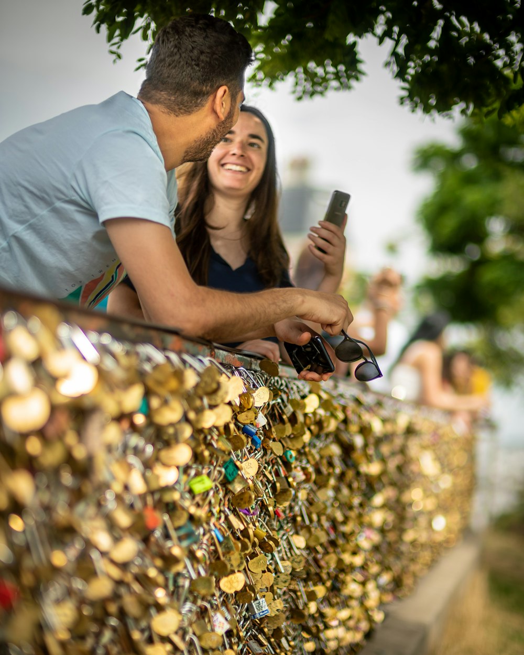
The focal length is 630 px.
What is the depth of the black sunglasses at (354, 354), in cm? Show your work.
Endpoints: (341, 331), (382, 375)
Actual span ≈ 18.9 cm
Span in the image = √((382 - 341)² + (375 - 331)²) = 60 px
Distance from the camera = focal length · actual span / span in the image = 630 · 18.9 / 60 = 198.4 cm
